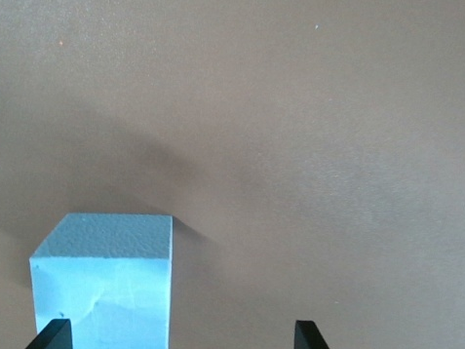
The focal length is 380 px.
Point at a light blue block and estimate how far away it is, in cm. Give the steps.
Position in the image: (100, 270)
Edges: (33, 293), (170, 293)
Size in pixels = 170 − 33 = 137 px
True size ≈ 5.9 cm
Depth = focal length × true size / size in pixels = 380 × 5.9 / 137 = 16.4 cm
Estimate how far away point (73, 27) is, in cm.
18.8
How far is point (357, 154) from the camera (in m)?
0.216
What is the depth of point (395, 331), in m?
0.253
